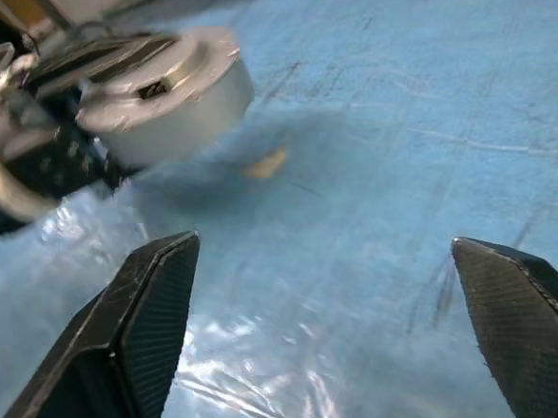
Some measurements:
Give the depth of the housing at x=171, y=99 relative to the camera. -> The housing at x=171, y=99 lies at roughly 15.6 cm from the camera.
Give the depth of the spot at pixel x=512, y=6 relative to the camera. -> The spot at pixel x=512, y=6 lies at roughly 22.5 cm from the camera.
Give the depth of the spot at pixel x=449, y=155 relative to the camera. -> The spot at pixel x=449, y=155 lies at roughly 17.9 cm from the camera.
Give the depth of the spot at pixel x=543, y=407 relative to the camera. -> The spot at pixel x=543, y=407 lies at roughly 6.6 cm from the camera.
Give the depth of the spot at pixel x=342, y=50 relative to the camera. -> The spot at pixel x=342, y=50 lies at roughly 28.7 cm from the camera.
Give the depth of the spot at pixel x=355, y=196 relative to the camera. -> The spot at pixel x=355, y=196 lies at roughly 19.0 cm from the camera.
